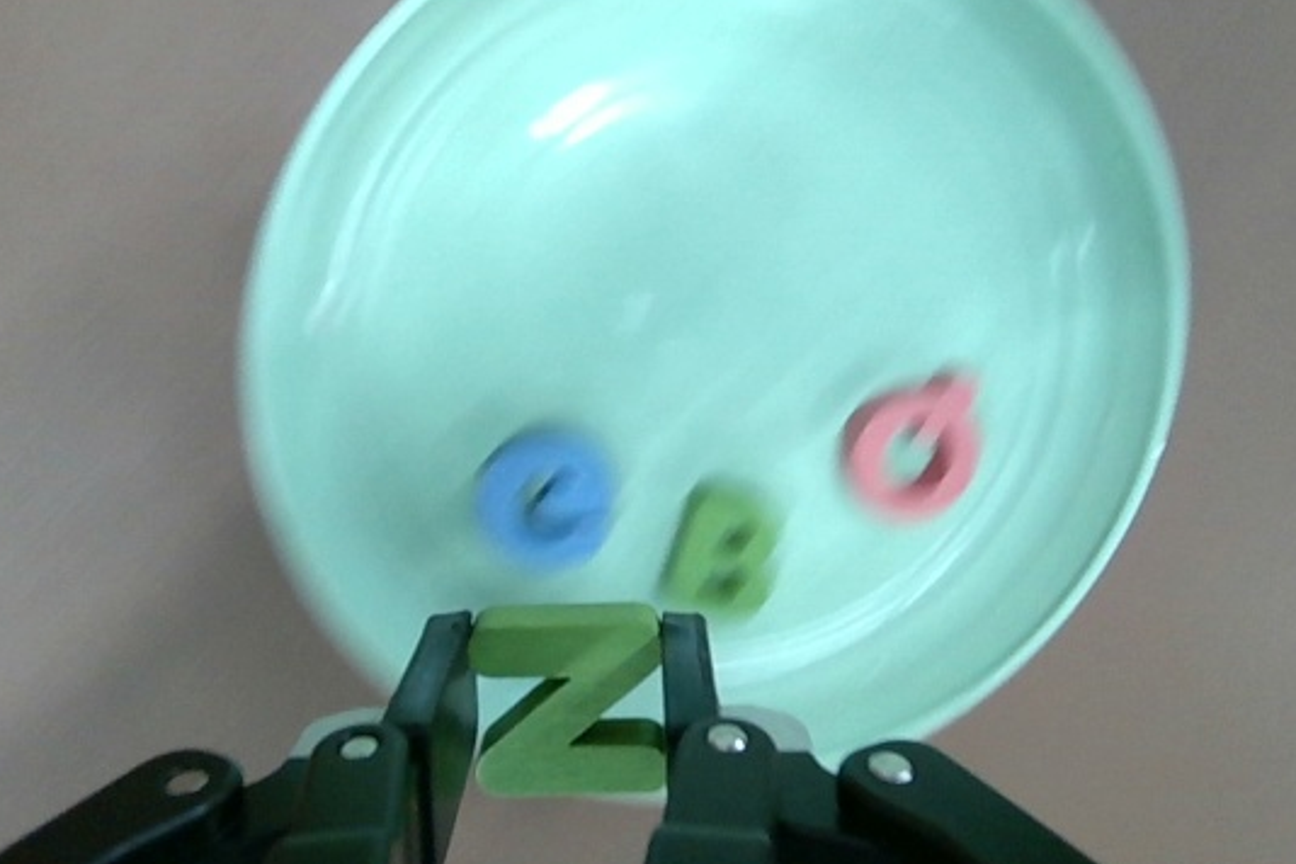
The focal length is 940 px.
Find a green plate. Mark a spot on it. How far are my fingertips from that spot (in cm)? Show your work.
Where the fingertips would meet: at (564, 663), depth ≈ 16.4 cm
Green plate: at (743, 146), depth ≈ 20.8 cm
Forward = object depth - fingertip depth = 20.8 - 16.4 = 4.4 cm
Right of the fingertips ≈ 3.7 cm
Down from the fingertips ≈ -9.8 cm
Distance = √(forward² + right² + down²) = √(4.4² + 3.7² + (-9.8)²) = 11.4 cm
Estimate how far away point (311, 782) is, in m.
0.11
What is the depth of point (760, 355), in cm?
21.9
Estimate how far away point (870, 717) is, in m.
0.22
